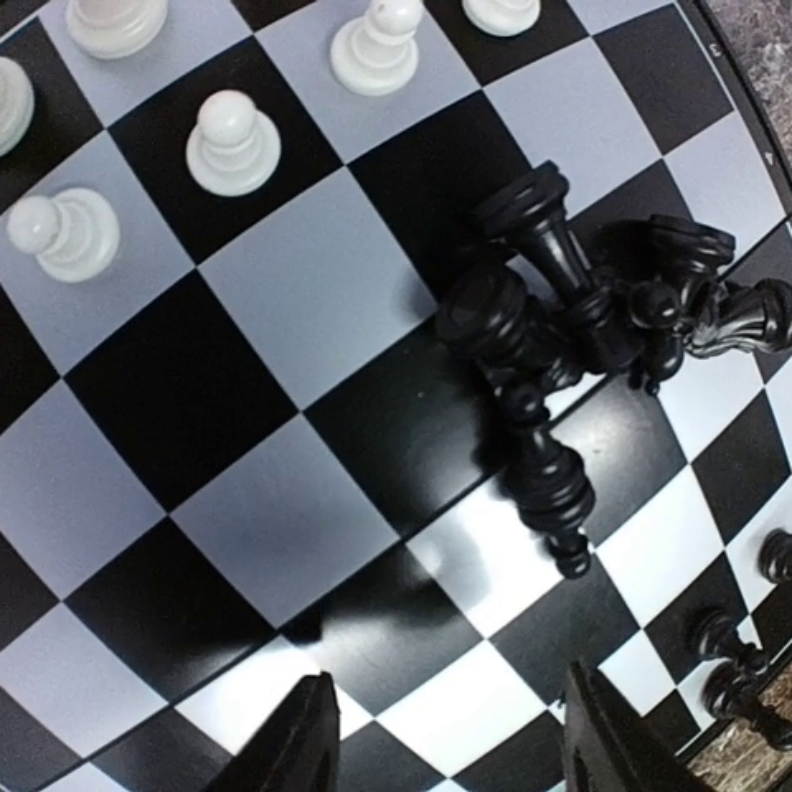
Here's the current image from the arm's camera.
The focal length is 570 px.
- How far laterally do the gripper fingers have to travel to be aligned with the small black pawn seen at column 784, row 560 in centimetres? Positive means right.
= 9.7
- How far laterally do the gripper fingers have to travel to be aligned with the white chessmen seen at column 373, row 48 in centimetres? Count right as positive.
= -1.4
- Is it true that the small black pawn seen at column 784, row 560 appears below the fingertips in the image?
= No.
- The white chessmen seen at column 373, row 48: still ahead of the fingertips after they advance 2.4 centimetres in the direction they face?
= Yes.
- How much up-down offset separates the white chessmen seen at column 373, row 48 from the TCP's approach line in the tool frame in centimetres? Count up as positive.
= 10.7
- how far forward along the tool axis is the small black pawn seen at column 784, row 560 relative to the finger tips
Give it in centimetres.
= 4.5
